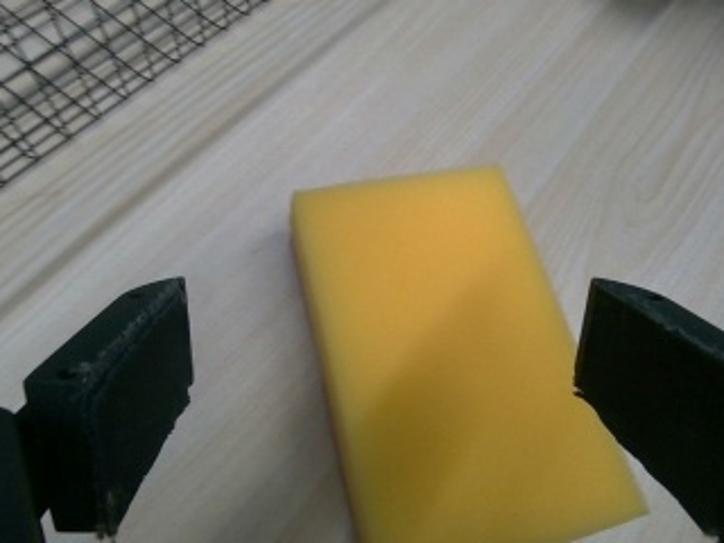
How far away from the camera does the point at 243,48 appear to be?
206 mm

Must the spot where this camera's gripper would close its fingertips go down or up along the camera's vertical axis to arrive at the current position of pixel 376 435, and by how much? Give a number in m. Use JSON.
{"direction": "down", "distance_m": 0.035}

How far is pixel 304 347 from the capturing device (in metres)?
0.161

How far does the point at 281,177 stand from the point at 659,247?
0.497 feet

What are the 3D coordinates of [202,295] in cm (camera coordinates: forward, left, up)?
(16.2, 5.3, -0.8)

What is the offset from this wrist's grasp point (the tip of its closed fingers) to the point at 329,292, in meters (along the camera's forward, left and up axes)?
(0.024, 0.014, 0.002)

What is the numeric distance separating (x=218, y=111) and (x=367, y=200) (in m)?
0.082

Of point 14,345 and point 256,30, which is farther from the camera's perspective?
point 256,30

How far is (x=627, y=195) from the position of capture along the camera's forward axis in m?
0.207

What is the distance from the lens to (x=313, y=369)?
0.521ft

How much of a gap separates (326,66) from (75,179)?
0.110m

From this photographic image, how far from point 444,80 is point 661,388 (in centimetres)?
17.2

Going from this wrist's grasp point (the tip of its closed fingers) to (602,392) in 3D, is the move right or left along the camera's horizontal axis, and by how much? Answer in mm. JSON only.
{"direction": "right", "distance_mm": 39}

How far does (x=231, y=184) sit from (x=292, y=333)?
6.1 cm

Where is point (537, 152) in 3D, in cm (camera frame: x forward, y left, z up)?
(20.8, -7.3, 5.0)

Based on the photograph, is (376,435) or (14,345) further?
(14,345)

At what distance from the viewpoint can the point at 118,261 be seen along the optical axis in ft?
0.531

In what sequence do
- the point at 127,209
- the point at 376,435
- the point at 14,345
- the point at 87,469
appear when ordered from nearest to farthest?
1. the point at 87,469
2. the point at 376,435
3. the point at 14,345
4. the point at 127,209

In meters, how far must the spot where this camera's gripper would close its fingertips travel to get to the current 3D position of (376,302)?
0.025

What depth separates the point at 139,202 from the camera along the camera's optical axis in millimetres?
171

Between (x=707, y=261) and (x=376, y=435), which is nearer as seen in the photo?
(x=376, y=435)

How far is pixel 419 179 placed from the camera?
15.7cm

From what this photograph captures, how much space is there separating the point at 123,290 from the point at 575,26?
239 mm

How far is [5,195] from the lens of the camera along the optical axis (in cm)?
16.4

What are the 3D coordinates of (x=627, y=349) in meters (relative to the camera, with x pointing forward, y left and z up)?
(0.085, -0.045, -0.013)

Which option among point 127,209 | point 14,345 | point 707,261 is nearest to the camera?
point 14,345

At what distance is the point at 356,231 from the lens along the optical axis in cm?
14.6
